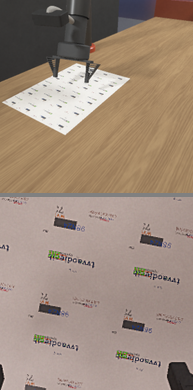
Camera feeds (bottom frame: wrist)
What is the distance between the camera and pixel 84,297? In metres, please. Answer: Around 0.184m
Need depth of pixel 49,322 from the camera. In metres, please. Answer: Around 0.185m
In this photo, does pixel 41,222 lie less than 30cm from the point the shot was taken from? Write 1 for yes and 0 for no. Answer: 1
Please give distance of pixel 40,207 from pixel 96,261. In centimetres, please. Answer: Around 4.6cm
